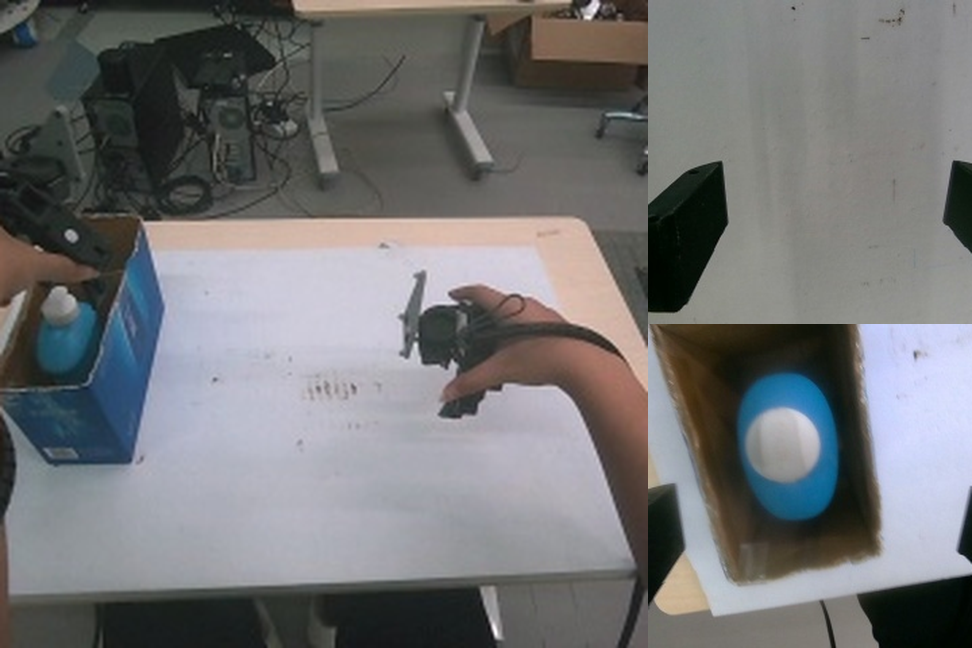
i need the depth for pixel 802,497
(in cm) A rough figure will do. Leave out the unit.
15
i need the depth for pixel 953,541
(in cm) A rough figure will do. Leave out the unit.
35
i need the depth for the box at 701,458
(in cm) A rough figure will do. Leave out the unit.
16
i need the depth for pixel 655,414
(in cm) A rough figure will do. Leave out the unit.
31
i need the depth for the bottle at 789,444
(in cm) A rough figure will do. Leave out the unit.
12
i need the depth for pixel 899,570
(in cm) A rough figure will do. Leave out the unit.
36
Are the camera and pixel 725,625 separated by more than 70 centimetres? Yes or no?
Yes
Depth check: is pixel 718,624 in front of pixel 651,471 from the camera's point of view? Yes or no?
No
